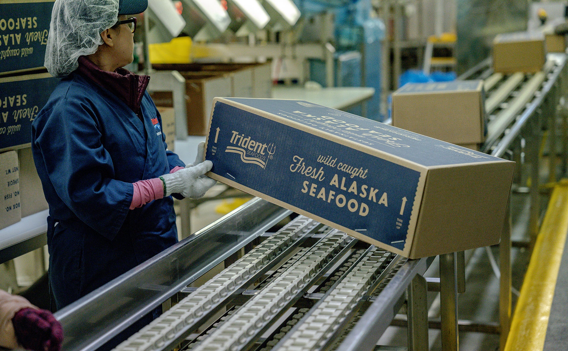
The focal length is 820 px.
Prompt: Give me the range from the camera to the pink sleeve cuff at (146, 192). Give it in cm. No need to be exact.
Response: 249 centimeters

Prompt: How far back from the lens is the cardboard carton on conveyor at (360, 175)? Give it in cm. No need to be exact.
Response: 227 centimeters

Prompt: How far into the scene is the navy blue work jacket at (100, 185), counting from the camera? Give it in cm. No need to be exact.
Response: 239 centimeters

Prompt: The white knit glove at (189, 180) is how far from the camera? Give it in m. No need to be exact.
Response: 2.56 meters

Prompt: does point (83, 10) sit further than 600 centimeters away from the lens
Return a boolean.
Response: false

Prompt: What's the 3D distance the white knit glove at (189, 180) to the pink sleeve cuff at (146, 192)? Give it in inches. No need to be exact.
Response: 6 inches

